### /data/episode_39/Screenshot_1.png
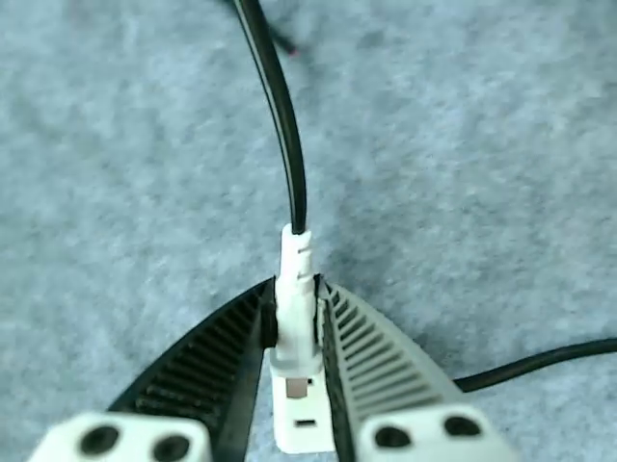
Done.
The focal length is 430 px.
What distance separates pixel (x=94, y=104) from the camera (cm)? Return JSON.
{"estimate_cm": 11.8}
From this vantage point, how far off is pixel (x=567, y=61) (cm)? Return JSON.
{"estimate_cm": 11.2}
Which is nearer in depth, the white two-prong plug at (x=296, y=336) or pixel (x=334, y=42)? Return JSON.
{"estimate": "pixel (x=334, y=42)"}
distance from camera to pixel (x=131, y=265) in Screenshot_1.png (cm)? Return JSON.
{"estimate_cm": 14.3}
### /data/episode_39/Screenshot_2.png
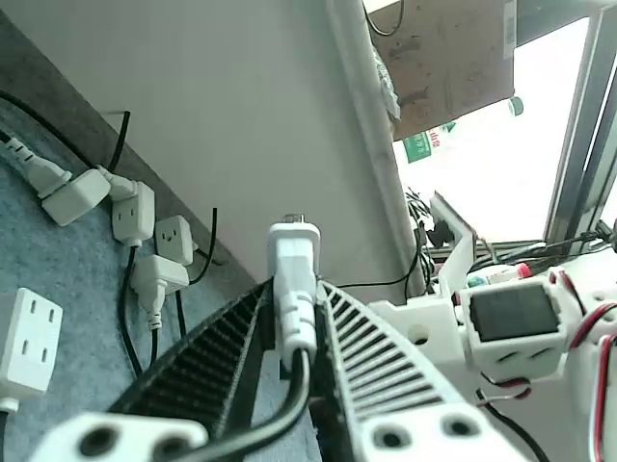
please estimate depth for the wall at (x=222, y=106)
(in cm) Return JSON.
{"estimate_cm": 44.6}
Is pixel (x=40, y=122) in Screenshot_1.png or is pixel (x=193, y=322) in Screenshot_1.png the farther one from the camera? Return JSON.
{"estimate": "pixel (x=193, y=322) in Screenshot_1.png"}
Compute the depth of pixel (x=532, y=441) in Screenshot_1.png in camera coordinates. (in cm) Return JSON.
{"estimate_cm": 18.0}
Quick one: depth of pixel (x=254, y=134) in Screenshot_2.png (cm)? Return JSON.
{"estimate_cm": 48.2}
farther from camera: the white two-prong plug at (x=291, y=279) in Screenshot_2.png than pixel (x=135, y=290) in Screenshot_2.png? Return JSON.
{"estimate": false}
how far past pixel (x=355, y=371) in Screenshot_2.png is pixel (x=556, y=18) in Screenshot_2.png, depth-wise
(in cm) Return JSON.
{"estimate_cm": 61.0}
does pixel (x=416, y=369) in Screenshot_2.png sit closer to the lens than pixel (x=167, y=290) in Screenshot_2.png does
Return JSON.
{"estimate": true}
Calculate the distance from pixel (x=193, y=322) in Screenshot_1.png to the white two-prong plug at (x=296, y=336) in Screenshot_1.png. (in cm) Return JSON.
{"estimate_cm": 4.3}
